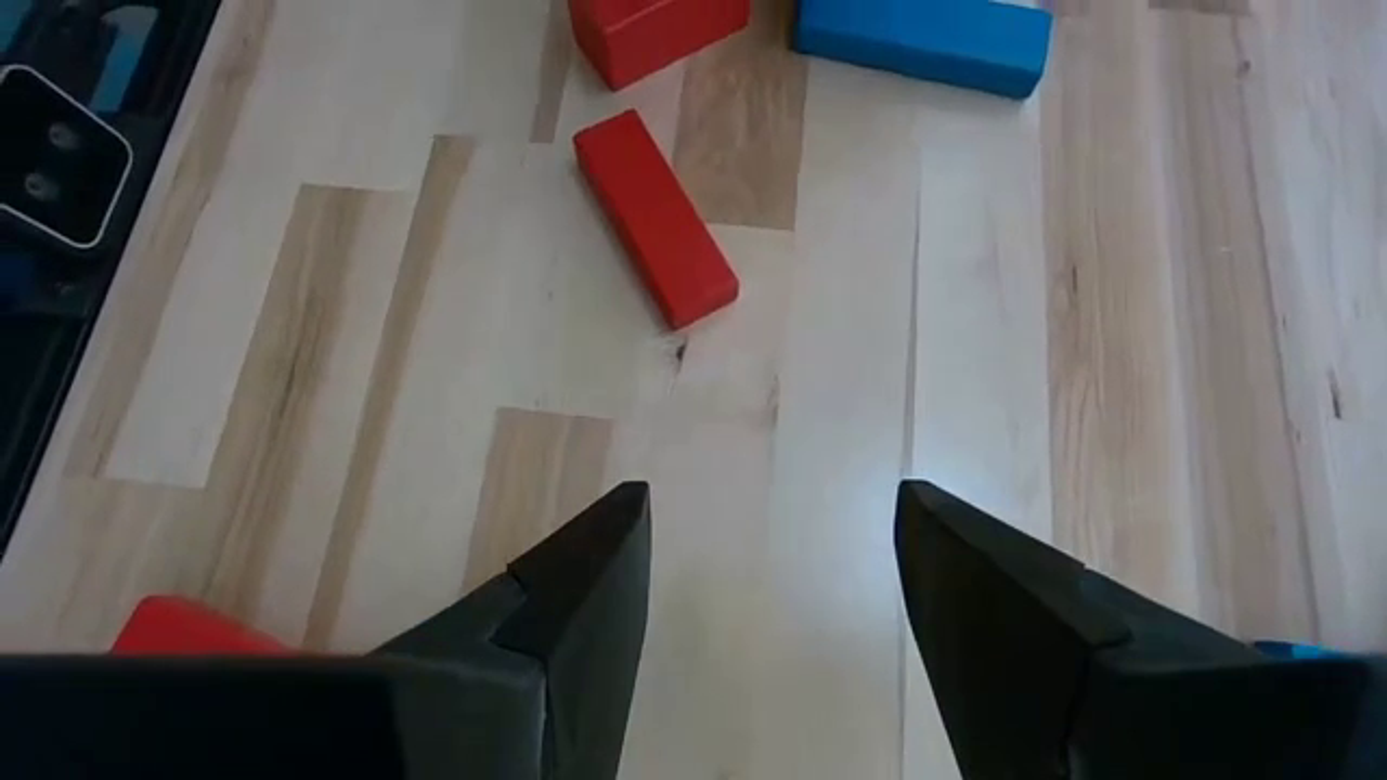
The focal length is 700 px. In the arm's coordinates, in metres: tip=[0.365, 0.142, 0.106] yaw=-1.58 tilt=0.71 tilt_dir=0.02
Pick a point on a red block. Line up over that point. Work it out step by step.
Red block: at (677, 256)
Going straight down, the gripper lands at: (750, 580)
Gap right in the image ≈ -0.022 m
Gap up in the image ≈ 0.099 m
Image right, in the arm's axes = (cos(yaw), sin(yaw)) = (cos(-1.58), sin(-1.58)) = (-0.009, -1.000)
Image up, in the arm's axes = (-sin(yaw), cos(yaw)) = (1.000, -0.009)
Move = gap right * image right + gap up * image up = -0.022 * (-0.009, -1.000) + 0.099 * (1.000, -0.009) = (0.099, 0.021) m
New position = tip + move = (0.365, 0.142) + (0.099, 0.021) = (0.464, 0.163) m
Length of the move = sqrt(0.099^2 + 0.021^2) = 0.101 m
Lined up before moving (within 0.02 m)? 0.101 >= 0.02, so no
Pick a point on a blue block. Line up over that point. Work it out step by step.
Blue block: at (969, 44)
Going straight down, the gripper lands at: (750, 580)
Gap right in the image ≈ 0.081 m
Gap up in the image ≈ 0.184 m
Image right, in the arm's axes = (cos(yaw), sin(yaw)) = (cos(-1.58), sin(-1.58)) = (-0.009, -1.000)
Image up, in the arm's axes = (-sin(yaw), cos(yaw)) = (1.000, -0.009)
Move = gap right * image right + gap up * image up = 0.081 * (-0.009, -1.000) + 0.184 * (1.000, -0.009) = (0.183, -0.083) m
New position = tip + move = (0.365, 0.142) + (0.183, -0.083) = (0.548, 0.059) m
Length of the move = sqrt(0.183^2 + (-0.083)^2) = 0.201 m
Lined up before moving (within 0.02 m)? 0.201 >= 0.02, so no
